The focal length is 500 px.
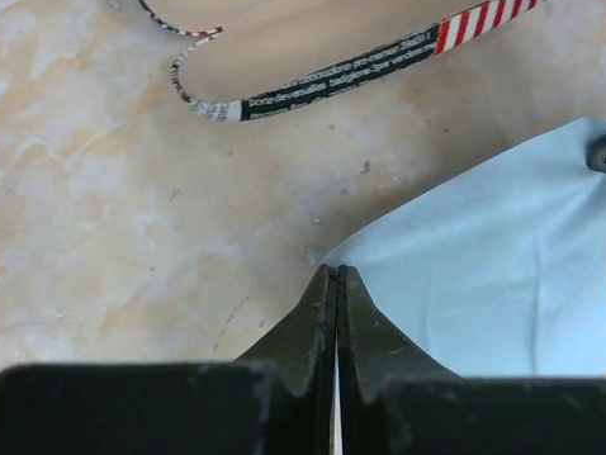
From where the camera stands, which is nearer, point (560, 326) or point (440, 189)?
point (440, 189)

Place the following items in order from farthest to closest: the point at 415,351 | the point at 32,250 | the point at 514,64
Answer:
the point at 514,64
the point at 32,250
the point at 415,351

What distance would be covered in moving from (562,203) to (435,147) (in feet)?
0.194

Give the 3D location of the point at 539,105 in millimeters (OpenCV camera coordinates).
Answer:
(112, -58, 225)

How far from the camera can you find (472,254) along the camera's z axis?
7.14 inches

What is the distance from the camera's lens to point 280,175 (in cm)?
20.8

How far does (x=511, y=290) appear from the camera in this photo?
19.6 centimetres

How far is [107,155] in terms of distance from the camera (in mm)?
200

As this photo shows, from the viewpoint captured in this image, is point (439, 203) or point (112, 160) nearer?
point (439, 203)

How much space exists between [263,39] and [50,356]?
15.2 centimetres

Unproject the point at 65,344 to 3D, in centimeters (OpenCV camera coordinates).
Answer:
(-9.1, 4.5, 19.6)

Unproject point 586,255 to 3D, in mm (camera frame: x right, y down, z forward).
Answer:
(118, 12, 198)

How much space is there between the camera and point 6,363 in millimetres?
193

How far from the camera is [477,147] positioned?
220mm

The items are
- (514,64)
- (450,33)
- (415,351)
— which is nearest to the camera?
(415,351)

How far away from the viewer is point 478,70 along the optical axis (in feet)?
0.727

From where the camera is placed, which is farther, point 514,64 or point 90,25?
point 514,64

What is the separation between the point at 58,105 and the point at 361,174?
124 millimetres

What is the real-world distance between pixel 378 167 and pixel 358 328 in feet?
0.420

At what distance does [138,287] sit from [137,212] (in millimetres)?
30

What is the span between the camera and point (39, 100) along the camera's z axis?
0.197 meters

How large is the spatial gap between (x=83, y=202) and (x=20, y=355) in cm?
6.2

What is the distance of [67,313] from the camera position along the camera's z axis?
19.7cm
